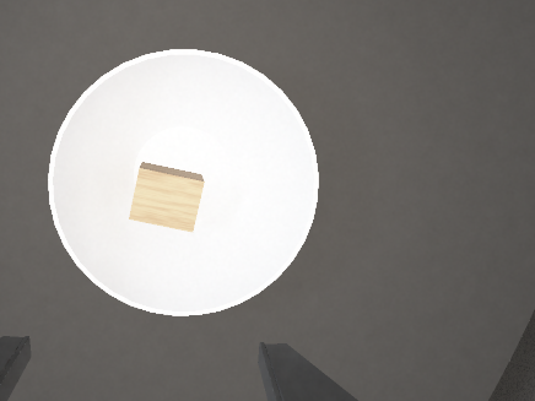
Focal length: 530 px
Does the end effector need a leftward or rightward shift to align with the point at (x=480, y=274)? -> Right
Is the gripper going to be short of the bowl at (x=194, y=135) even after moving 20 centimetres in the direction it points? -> Yes
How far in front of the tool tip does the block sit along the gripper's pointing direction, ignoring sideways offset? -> 21.5 centimetres
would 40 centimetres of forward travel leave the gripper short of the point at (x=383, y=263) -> No
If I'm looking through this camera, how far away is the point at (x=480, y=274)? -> 41.5 centimetres
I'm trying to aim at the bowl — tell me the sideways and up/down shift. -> Right 1.8 centimetres; up 3.7 centimetres
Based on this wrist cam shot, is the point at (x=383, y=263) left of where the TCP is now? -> No
